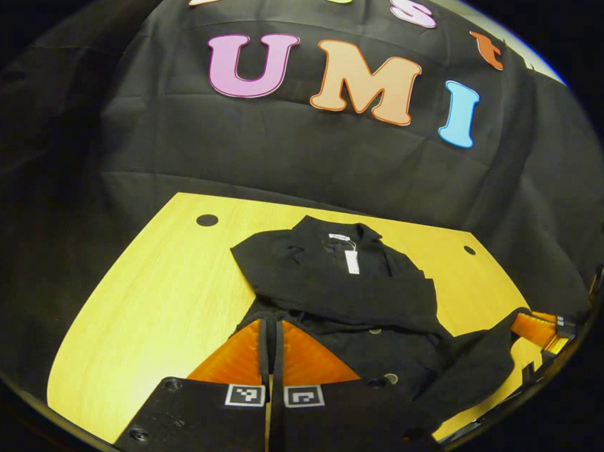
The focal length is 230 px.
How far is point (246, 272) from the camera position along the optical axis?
352 millimetres

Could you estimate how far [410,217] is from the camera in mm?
813

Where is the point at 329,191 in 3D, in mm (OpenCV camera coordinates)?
(95, -134, 770)

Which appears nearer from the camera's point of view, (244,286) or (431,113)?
(244,286)

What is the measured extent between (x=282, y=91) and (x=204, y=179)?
43.6cm

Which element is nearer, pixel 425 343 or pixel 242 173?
pixel 425 343

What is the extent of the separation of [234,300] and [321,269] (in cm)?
15.6

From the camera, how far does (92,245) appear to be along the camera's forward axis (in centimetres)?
59.0

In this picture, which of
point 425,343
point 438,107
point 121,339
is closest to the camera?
point 121,339

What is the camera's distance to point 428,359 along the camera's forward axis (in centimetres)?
24.6

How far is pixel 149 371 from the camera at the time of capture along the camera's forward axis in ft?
0.552

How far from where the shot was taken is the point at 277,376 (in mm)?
75

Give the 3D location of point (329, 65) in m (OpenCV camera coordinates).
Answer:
(0.103, -0.543, 0.508)

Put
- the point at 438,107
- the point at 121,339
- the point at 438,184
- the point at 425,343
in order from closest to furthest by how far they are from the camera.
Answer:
the point at 121,339 → the point at 425,343 → the point at 438,107 → the point at 438,184

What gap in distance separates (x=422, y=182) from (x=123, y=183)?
1.150 metres

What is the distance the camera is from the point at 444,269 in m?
0.496

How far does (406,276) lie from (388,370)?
0.210 m

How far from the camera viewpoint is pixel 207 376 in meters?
0.069

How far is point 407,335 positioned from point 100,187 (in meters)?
1.090

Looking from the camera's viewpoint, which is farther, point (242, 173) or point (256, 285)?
point (242, 173)

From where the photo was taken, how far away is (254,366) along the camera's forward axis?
81 mm

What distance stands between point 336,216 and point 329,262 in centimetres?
27.5

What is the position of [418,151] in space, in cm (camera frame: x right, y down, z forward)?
(40.7, -28.4, 66.3)
